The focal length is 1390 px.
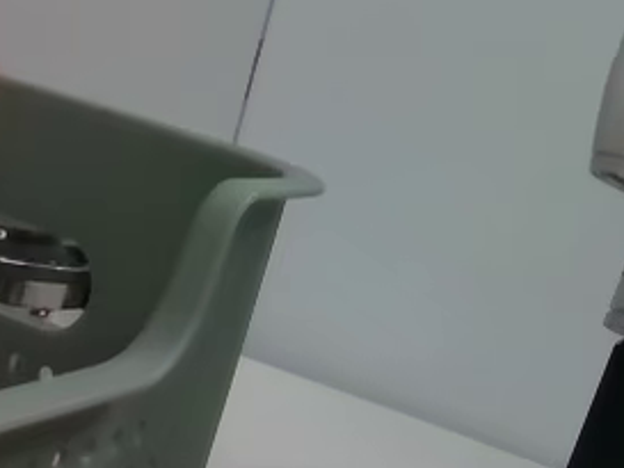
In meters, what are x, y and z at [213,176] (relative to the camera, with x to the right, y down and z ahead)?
(-0.025, -0.015, 0.362)

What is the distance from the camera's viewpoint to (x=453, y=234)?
88.7 centimetres

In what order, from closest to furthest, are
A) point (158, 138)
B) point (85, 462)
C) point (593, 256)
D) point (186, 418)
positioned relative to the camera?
point (85, 462), point (186, 418), point (158, 138), point (593, 256)

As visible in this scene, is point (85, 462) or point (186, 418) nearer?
point (85, 462)

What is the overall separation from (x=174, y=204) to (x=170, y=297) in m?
0.09

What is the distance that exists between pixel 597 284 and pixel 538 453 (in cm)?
11.3

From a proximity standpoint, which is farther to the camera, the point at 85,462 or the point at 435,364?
the point at 435,364

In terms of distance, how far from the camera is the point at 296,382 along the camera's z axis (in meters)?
0.90

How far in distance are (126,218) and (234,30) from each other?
57.7 centimetres

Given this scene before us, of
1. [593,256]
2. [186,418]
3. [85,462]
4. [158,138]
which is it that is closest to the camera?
[85,462]

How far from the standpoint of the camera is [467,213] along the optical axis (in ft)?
2.90

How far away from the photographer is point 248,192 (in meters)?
0.29

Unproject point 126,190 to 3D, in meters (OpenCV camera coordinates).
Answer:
(-0.048, -0.012, 0.374)

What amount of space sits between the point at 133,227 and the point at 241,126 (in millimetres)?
576

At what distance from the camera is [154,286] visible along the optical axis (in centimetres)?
37.0

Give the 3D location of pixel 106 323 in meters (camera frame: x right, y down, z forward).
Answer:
(-0.054, 0.023, 0.377)

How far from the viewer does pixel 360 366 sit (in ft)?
3.00

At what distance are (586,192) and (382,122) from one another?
0.14 meters

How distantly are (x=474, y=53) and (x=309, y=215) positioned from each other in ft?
0.51

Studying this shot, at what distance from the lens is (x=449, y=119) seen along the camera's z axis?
885 mm

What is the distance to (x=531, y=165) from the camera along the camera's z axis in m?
0.86

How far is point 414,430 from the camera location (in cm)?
85.6

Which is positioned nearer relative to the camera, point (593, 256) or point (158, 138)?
point (158, 138)
